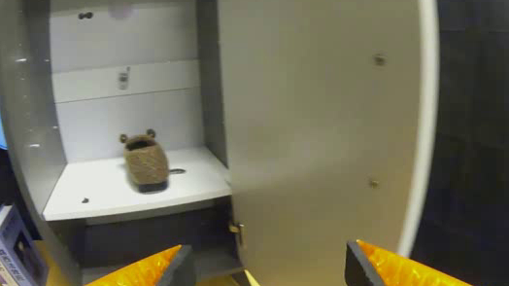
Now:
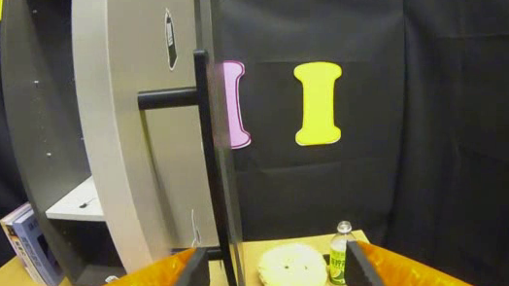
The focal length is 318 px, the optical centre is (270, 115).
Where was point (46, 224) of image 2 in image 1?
[44, 227]
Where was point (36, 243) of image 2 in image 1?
[14, 255]
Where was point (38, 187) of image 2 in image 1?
[32, 183]
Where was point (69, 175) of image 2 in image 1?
[51, 169]
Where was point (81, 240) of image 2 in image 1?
[74, 243]
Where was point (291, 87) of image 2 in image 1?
hidden
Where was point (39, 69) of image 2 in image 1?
[24, 45]
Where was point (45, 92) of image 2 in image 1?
[28, 73]
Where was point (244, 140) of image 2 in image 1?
hidden
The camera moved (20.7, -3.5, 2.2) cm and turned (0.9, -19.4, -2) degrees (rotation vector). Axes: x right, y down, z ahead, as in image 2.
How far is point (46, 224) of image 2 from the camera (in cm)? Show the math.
Match in image 1: (44, 227)
Lens distortion: too large to triangulate
Depth ≈ 46.3 cm
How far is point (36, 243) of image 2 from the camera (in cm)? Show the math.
Match in image 1: (14, 255)
Lens distortion: too large to triangulate
Depth ≈ 57.5 cm
